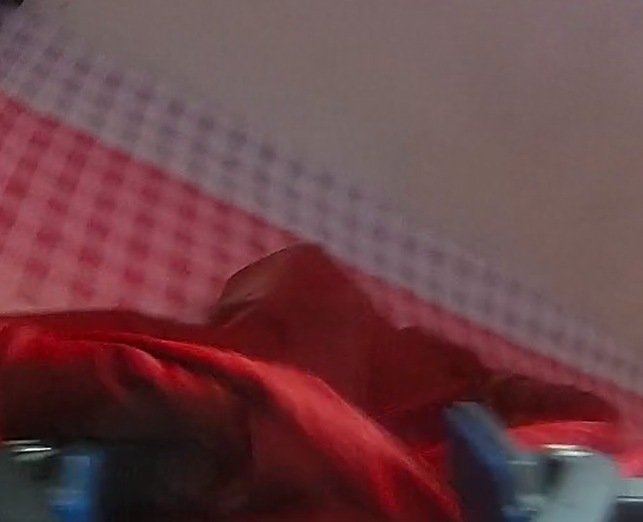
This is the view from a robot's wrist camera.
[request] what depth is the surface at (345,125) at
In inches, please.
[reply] ~20.5 inches
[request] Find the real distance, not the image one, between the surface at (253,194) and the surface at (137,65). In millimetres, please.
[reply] ~134 millimetres
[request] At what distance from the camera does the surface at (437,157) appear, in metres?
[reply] ~0.531 metres
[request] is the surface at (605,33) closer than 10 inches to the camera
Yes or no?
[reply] no
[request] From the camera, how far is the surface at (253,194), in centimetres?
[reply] ~47.1 centimetres
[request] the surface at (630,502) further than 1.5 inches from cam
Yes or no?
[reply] yes
